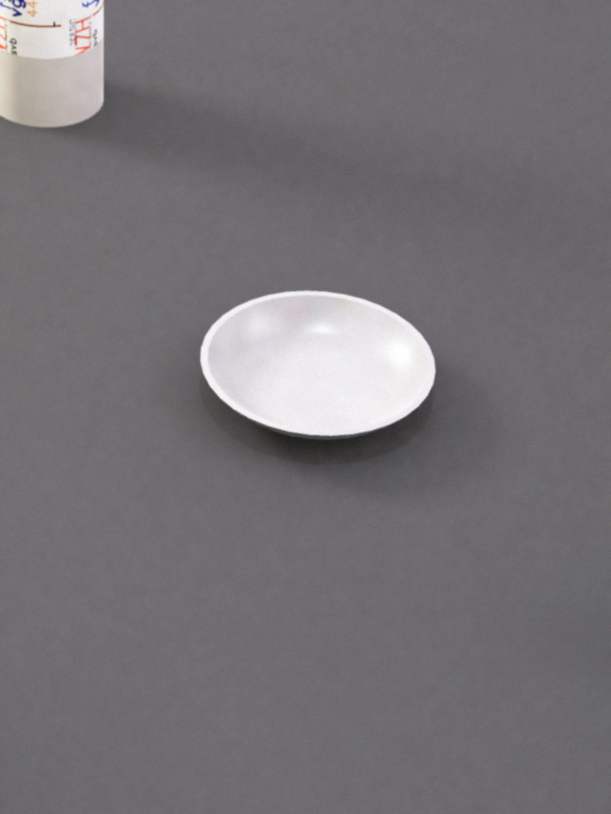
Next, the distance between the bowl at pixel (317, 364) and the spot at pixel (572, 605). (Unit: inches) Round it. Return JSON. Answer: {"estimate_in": 7}
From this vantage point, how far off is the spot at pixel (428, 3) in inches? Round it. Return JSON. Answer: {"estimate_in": 43}
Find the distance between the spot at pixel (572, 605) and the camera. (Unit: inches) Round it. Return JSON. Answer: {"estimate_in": 28}
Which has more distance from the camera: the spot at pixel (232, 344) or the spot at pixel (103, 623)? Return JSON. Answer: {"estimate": "spot at pixel (232, 344)"}
